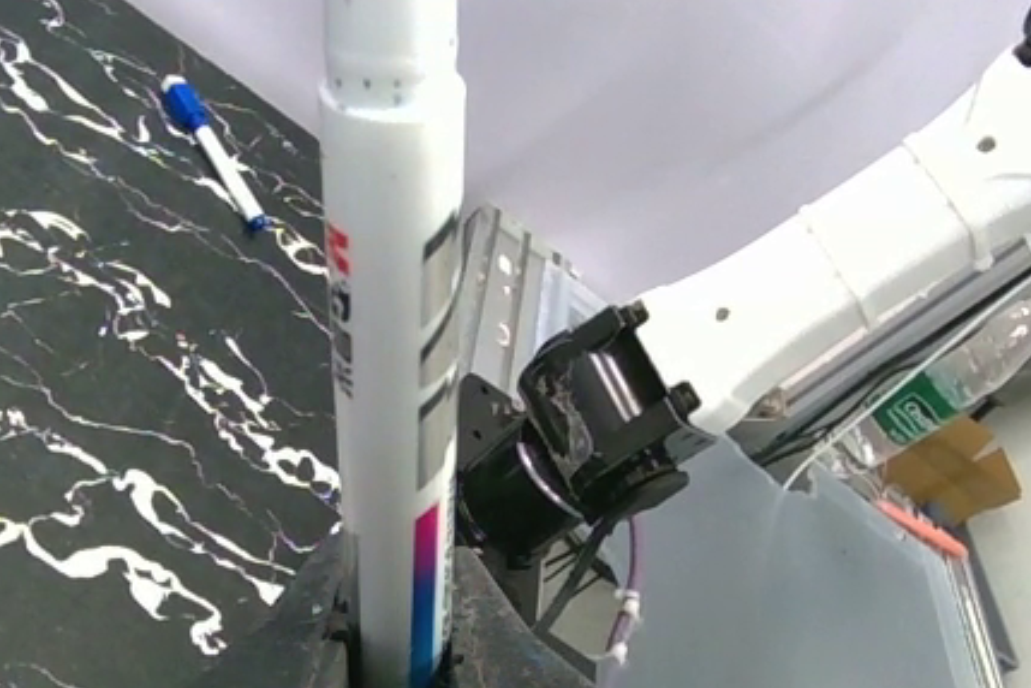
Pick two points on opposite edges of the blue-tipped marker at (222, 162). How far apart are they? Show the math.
Physical size: about 10.9 cm
Endpoints: (165, 79), (267, 227)
Apparent size = sqrt((267 - 165)^2 + (227 - 79)^2) = 180 px
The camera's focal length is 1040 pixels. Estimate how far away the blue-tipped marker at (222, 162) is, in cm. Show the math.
Distance = focal length * physical size / apparent size = 1040 * 10.9 / 180 = 63.0 cm
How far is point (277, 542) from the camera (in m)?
0.48
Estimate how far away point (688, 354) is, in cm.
46.7
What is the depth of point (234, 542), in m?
0.47
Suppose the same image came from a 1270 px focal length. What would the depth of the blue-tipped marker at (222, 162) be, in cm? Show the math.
Distance = focal length * physical size / apparent size = 1270 * 10.9 / 180 = 76.9 cm
